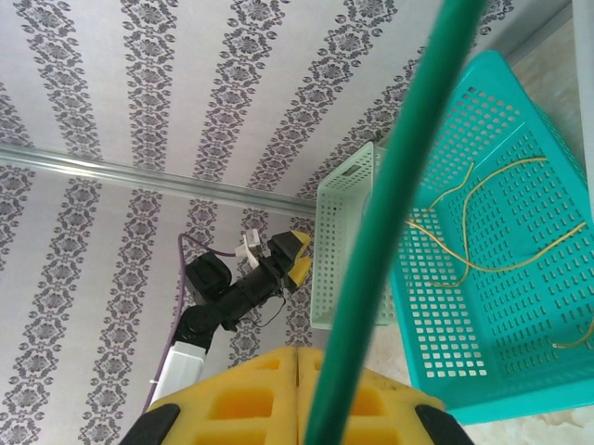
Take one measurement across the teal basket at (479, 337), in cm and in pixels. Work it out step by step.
Physical size ≈ 36.6 cm
Opposite edges: (492, 52), (492, 420)
Size in the image = 420 − 52 = 368 px
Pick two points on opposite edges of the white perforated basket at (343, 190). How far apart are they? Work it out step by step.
Physical size ≈ 33.9 cm
Opposite edges: (310, 303), (355, 153)
Size in the image = √((355 − 310)² + (303 − 153)²) = 157 px
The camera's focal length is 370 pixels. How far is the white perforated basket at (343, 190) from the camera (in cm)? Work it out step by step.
Depth = focal length × physical size ÷ size in the image = 370 × 33.9 ÷ 157 = 79.9 cm
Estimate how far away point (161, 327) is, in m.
0.791
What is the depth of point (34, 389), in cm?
67.7
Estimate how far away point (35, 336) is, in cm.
70.5
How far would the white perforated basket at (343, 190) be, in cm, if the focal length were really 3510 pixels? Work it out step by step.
Depth = focal length × physical size ÷ size in the image = 3510 × 33.9 ÷ 157 = 757.9 cm
